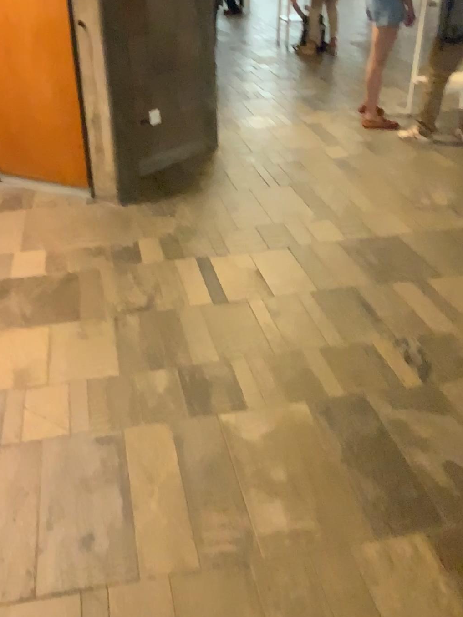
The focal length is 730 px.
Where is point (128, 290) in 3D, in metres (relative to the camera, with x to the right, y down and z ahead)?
(-0.47, -0.08, 3.28)

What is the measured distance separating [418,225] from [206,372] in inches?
69.9

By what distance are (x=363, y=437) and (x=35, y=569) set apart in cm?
105

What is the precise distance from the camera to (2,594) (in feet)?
5.94

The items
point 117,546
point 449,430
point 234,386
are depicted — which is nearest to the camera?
point 117,546

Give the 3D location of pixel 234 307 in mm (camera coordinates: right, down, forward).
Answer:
(11, -5, 3124)

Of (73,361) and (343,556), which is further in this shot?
(73,361)

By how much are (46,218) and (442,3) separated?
2.83 m

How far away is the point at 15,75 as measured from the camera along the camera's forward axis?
163 inches

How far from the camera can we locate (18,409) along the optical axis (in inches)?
97.4

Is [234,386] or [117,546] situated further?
[234,386]

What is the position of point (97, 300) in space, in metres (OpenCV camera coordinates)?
(-0.59, -0.04, 3.20)

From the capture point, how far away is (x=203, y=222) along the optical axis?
4.03 m

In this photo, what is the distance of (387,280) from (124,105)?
1.92 m

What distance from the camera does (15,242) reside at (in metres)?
3.80

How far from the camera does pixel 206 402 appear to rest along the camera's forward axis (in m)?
2.50

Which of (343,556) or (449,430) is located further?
(449,430)

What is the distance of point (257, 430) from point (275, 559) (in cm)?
53

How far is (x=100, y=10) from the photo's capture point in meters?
3.79

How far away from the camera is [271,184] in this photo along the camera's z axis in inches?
178

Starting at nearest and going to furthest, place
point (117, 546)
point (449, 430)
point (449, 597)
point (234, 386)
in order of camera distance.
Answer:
point (449, 597)
point (117, 546)
point (449, 430)
point (234, 386)

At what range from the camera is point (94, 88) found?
12.9ft

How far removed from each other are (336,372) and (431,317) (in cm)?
58
